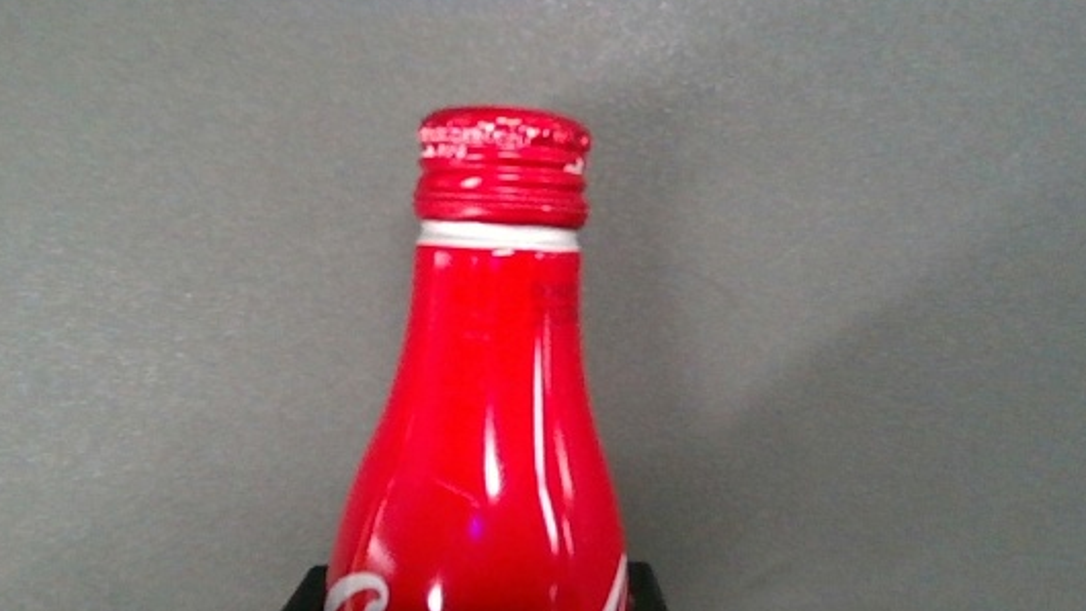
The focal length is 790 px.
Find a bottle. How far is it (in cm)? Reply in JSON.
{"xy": [476, 601], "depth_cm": 10.5}
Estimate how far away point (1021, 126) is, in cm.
15.4
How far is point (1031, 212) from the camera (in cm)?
15.5
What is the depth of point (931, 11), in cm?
15.2
